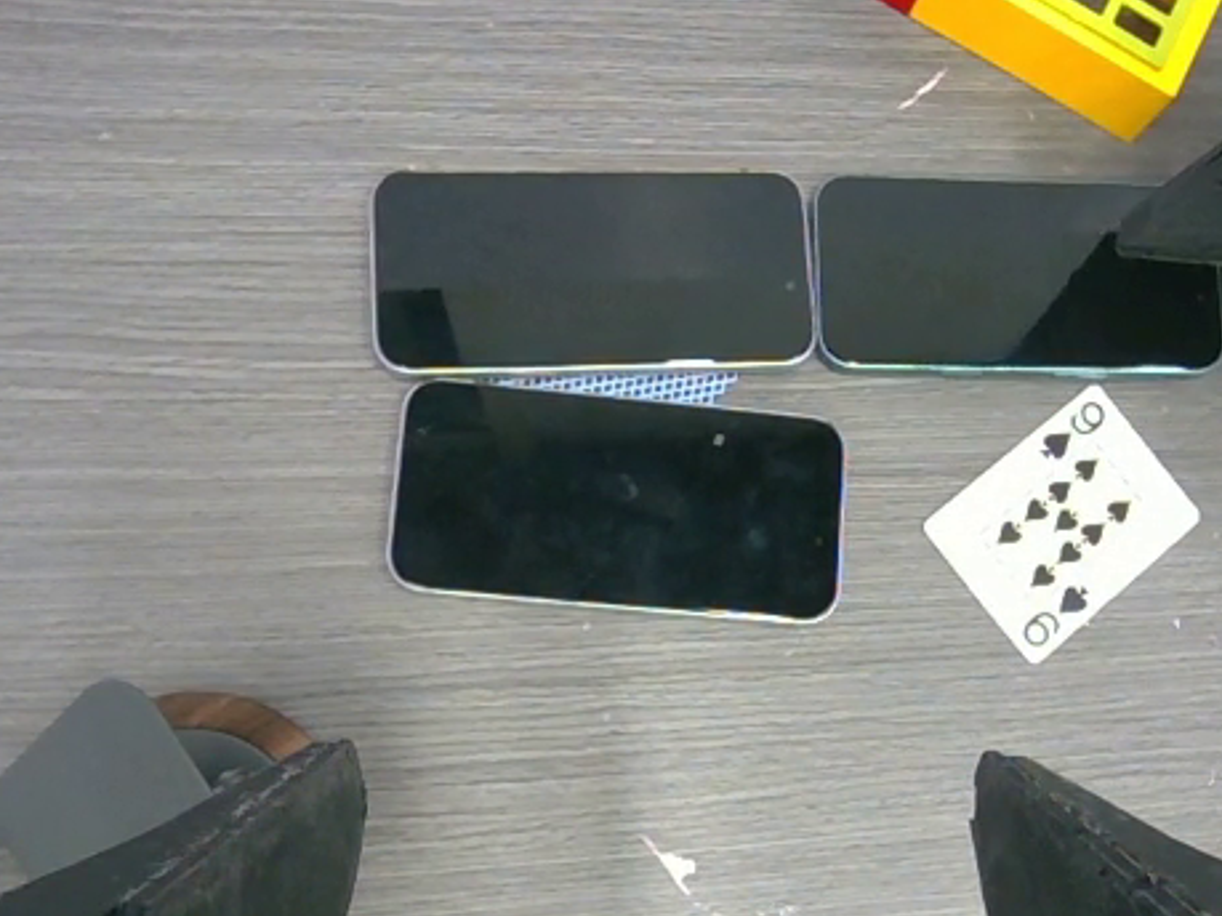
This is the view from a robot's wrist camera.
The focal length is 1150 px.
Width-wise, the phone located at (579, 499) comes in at 68 mm.
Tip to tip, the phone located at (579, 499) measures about 145 mm.
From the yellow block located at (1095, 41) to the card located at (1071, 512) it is 163 mm.
